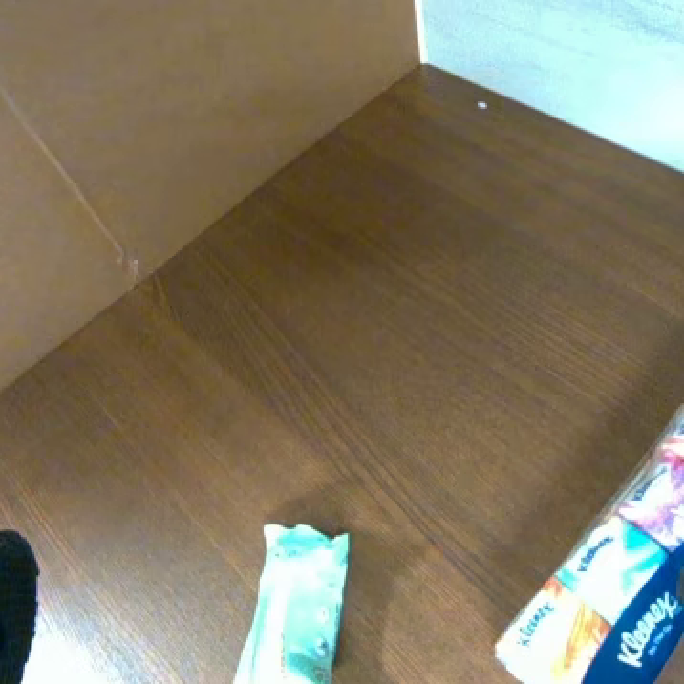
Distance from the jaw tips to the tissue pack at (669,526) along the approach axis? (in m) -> 0.203 meters from the fingertips.
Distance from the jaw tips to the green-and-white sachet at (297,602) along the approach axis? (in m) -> 0.205 meters from the fingertips.
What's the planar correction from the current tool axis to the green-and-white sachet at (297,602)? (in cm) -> Shift 5.4 centimeters to the left and 24.2 centimeters down.
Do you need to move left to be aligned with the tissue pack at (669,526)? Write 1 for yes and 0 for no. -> 0
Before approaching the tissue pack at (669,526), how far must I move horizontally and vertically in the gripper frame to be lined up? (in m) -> To center the tissue pack at (669,526) on the tool axis, the gripper moves 0.165 meters to the right and 0.178 meters down.
